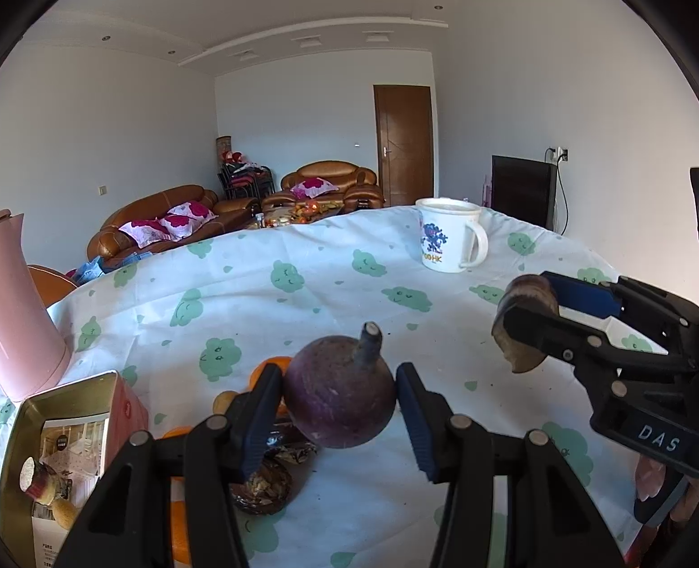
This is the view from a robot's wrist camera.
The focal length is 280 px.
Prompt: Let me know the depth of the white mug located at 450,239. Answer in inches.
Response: 14.0 in

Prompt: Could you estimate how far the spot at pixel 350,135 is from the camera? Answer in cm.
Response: 374.9 cm

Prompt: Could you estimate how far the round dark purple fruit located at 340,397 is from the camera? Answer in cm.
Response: 9.5 cm

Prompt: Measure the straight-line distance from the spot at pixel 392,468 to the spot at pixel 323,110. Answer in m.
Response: 4.426 m

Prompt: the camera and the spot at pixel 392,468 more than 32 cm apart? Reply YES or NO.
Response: NO

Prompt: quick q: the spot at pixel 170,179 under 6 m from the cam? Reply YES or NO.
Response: YES

